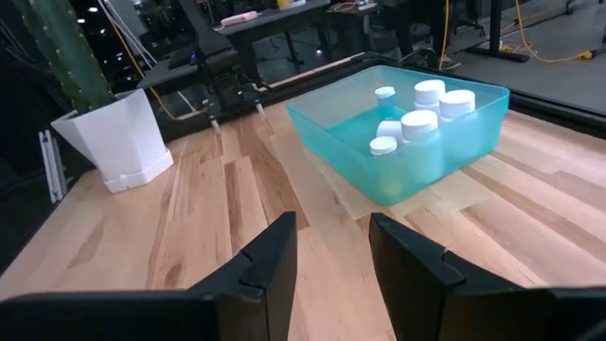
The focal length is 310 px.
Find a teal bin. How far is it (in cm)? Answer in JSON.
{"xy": [335, 113], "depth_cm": 53.5}
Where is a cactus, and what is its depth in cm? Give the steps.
Location: (43, 24)
Edges: (47, 59), (84, 39)
Span in the image = sqrt((84 - 47)^2 + (59 - 39)^2) = 42 px
Real span ≈ 6.0 cm
Distance = focal length * real span / span in the image = 310 * 6.0 / 42 = 44.3 cm
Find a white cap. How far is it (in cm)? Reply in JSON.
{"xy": [430, 89], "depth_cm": 37.1}
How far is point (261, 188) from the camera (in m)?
0.426
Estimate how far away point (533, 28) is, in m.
3.451
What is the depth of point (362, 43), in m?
2.597
